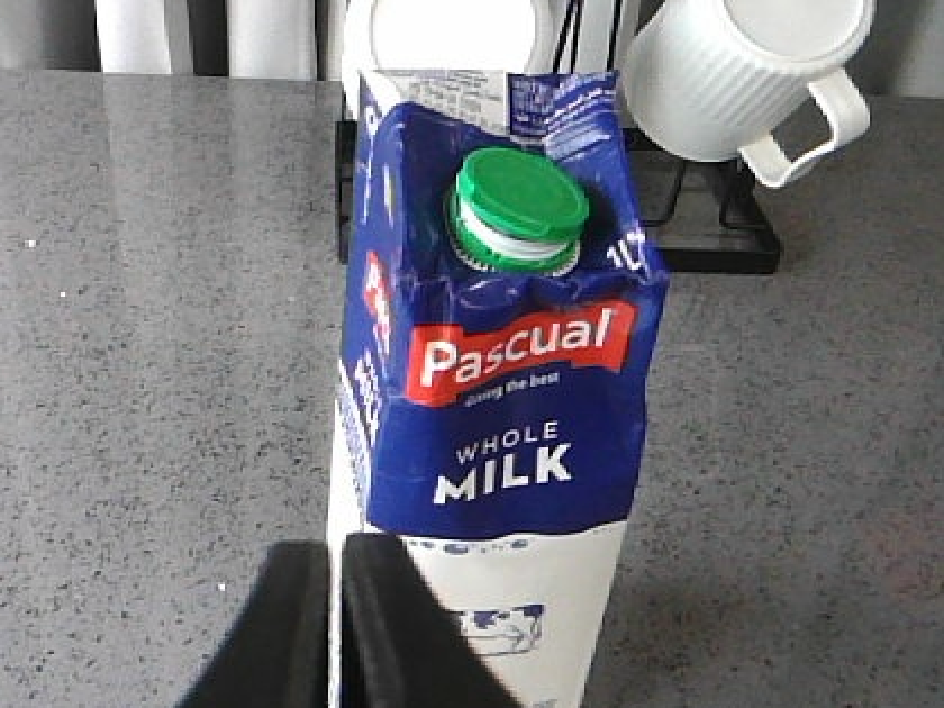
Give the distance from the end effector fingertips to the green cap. 5.4 in
